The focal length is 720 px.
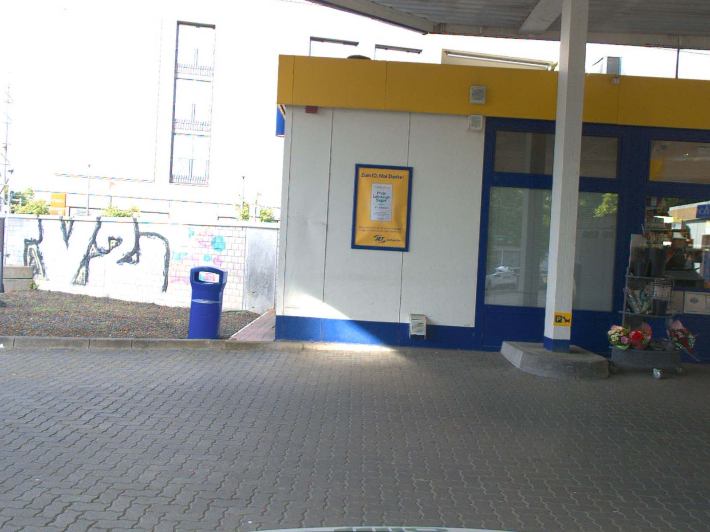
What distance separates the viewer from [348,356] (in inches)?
344

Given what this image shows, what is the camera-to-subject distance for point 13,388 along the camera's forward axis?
714 cm

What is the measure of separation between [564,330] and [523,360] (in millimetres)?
586

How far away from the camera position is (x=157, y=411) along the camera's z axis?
244 inches

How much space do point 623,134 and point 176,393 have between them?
6.33 metres

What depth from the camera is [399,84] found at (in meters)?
9.14

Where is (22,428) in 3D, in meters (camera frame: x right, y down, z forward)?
(-2.63, 1.23, 5.66)

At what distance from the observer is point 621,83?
30.0 feet

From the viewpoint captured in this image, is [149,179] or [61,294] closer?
[61,294]

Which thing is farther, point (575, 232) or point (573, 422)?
point (575, 232)

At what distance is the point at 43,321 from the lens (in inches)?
428

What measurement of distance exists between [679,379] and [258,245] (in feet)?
27.3

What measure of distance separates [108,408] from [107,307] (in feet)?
26.7

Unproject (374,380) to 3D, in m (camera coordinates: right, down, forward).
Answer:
(0.21, 1.14, 7.50)

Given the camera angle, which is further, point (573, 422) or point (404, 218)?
point (404, 218)

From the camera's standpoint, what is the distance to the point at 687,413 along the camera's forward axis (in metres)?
6.64

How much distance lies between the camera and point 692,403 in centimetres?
705

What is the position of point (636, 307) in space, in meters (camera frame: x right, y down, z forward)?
(3.29, 0.46, 8.38)

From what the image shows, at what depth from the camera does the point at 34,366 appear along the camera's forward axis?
26.6ft

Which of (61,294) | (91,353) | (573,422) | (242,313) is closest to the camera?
(573,422)

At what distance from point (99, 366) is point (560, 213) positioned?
18.4 ft

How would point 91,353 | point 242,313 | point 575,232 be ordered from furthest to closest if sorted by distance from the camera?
point 242,313
point 91,353
point 575,232

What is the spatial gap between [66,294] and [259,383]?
38.5 feet
